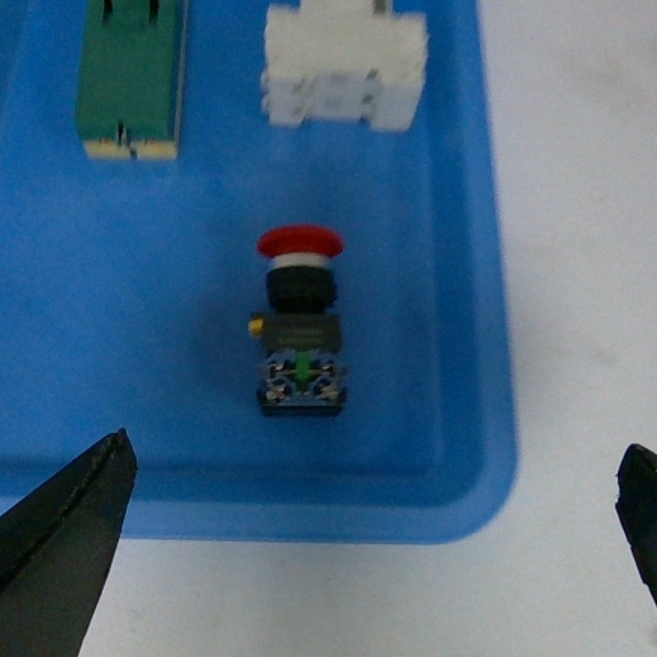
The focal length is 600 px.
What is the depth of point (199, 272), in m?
0.279
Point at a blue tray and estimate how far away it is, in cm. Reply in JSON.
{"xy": [14, 320], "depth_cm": 26.7}
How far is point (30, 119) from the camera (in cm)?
30.2
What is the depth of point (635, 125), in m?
0.331
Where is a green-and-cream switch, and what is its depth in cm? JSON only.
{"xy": [134, 65], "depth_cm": 28.0}
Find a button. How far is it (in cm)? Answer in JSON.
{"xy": [301, 326], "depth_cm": 23.8}
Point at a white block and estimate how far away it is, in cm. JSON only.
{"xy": [343, 69], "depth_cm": 27.9}
